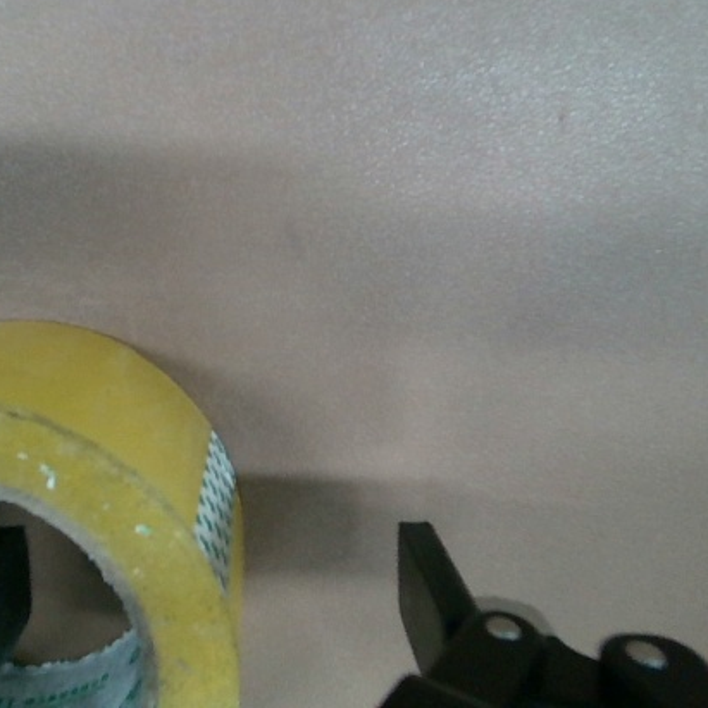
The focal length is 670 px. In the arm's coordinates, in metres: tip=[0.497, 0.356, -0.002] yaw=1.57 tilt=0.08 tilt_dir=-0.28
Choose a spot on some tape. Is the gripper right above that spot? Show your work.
Tape: at (49, 419)
Where the gripper would land: (213, 539)
Gap right in the picture ≈ -0.022 m
Gap up in the picture ≈ 0.049 m
Picture right, in the arm's axes = (cos(yaw), sin(yaw)) = (cos(1.57), sin(1.57)) = (0.001, 1.000)
Picture up, in the arm's axes = (-sin(yaw), cos(yaw)) = (-1.000, 0.001)
Move = gap right * picture right + gap up * picture up = -0.022 * (0.001, 1.000) + 0.049 * (-1.000, 0.001) = (-0.049, -0.022) m
New position = tip + move = (0.497, 0.356) + (-0.049, -0.022) = (0.448, 0.334) m
Distance to move = sqrt((-0.049)^2 + (-0.022)^2) = 0.054 m
Lined up (within 0.02 m)? 0.054 >= 0.02, so no
